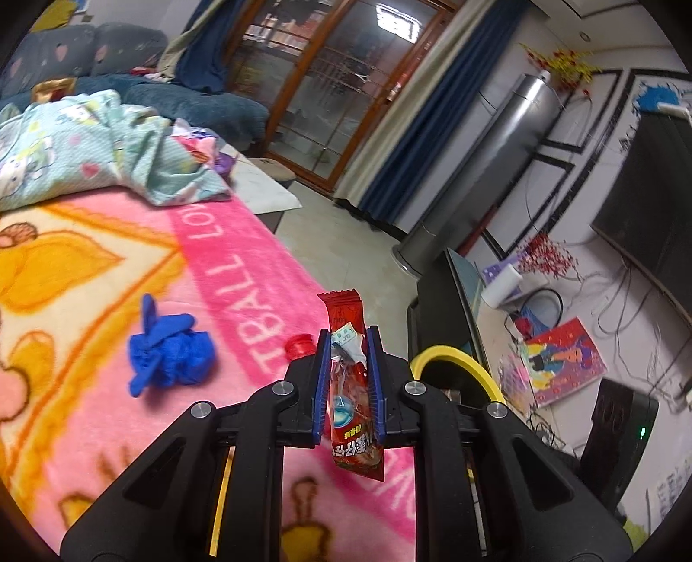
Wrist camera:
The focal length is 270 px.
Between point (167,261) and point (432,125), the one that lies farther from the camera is point (432,125).
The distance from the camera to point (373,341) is 106 millimeters.
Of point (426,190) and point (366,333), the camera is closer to point (366,333).
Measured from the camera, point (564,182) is 1102 millimeters away.
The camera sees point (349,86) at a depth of 1881 millimeters.
